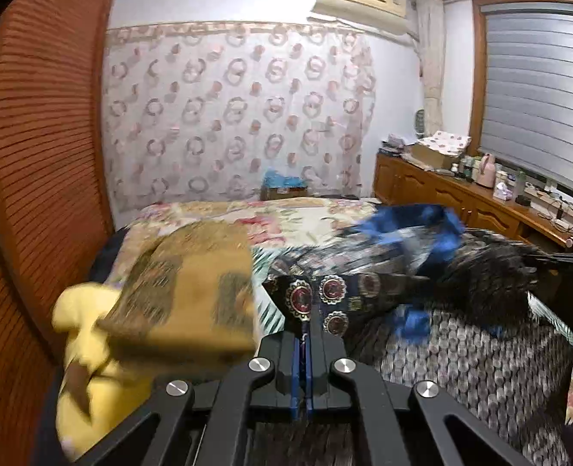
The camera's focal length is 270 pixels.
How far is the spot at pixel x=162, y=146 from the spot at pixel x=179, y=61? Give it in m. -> Best guess: 0.69 m.
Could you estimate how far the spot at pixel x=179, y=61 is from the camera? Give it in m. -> Approximately 1.61 m.
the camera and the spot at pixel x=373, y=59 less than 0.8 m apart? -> No.
